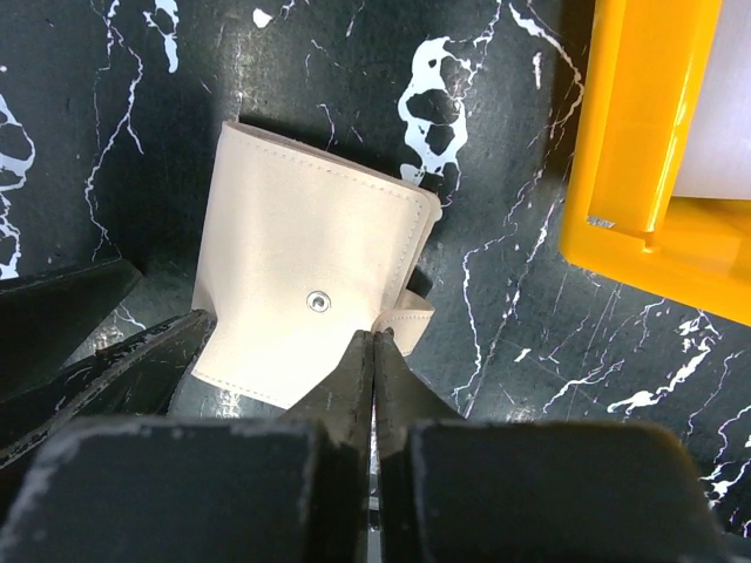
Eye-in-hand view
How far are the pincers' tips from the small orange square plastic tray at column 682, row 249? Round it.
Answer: 4 inches
